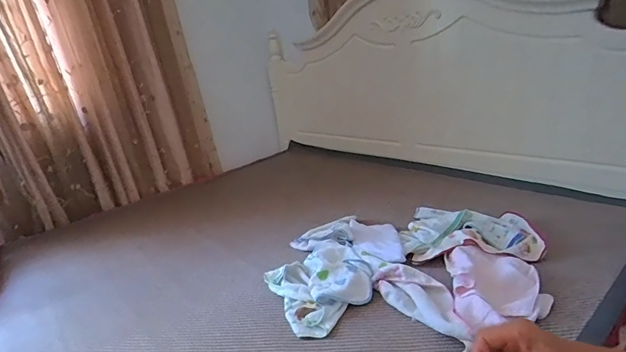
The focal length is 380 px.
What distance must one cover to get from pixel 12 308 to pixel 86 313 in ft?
0.86

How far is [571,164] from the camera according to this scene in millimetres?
1342

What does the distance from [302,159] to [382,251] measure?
1.10 meters

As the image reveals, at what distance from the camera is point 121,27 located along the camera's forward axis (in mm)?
1724

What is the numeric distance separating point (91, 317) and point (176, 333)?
26.0cm

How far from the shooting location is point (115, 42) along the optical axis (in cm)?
172.2

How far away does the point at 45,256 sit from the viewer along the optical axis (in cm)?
141.0

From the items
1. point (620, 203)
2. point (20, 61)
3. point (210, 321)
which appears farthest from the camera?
point (20, 61)

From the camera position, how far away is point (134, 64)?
1.81 m

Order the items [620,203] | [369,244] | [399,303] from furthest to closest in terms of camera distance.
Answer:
[620,203]
[369,244]
[399,303]

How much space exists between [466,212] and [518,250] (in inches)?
8.17

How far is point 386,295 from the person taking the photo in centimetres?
91.1

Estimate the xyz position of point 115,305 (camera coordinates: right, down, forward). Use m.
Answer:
(-0.563, 0.369, 1.072)

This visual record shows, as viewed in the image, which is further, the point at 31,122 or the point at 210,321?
the point at 31,122

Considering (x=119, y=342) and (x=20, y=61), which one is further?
(x=20, y=61)

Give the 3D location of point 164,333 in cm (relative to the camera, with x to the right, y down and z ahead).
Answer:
(-38.2, 40.7, 96.9)

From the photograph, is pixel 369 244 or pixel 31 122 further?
pixel 31 122

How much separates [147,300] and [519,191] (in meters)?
1.35

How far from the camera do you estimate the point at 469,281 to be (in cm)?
88.9

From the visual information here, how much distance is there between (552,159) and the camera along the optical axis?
1404mm

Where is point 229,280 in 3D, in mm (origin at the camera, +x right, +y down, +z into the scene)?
(-248, 313, 1126)

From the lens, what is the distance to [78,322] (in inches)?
39.73

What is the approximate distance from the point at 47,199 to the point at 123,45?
2.514 feet
